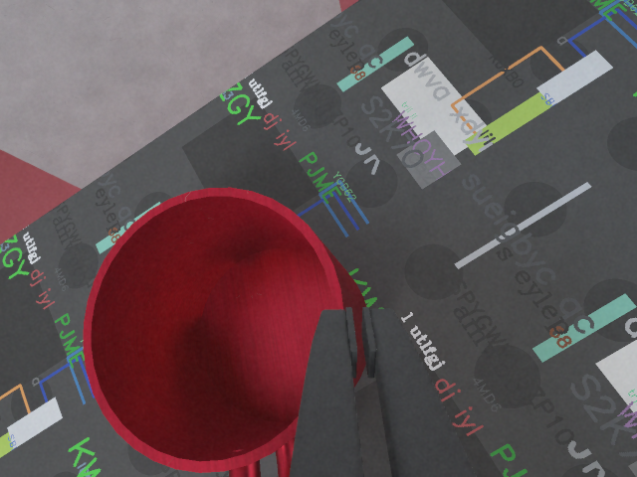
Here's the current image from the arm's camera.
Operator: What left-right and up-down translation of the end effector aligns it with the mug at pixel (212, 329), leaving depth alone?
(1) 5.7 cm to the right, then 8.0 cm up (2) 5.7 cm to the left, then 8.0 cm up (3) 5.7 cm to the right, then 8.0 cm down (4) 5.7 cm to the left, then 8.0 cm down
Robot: 4
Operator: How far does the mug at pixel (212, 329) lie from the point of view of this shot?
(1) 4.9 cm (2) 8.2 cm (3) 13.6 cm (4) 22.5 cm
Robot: 4
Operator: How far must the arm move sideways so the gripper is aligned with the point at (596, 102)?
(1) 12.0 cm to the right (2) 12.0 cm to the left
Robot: 1
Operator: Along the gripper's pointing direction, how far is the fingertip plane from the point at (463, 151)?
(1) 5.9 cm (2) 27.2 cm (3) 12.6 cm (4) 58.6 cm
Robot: 3
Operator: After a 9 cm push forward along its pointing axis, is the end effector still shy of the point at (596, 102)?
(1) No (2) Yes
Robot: 2
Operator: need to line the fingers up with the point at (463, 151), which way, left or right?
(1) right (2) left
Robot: 1
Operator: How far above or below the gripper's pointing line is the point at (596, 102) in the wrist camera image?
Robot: 1.8 cm up.
